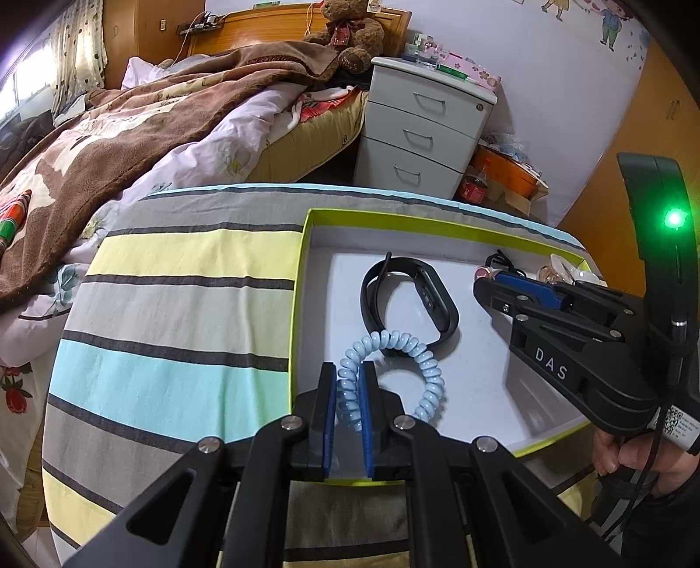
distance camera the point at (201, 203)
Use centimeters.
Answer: 20.2cm
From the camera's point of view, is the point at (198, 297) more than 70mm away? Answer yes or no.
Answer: Yes
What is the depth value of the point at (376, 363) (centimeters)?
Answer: 14.4cm
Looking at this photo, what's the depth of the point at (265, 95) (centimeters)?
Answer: 47.3cm
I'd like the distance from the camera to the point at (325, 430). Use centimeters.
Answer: 7.6cm
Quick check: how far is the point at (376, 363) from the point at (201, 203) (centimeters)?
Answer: 19.6cm
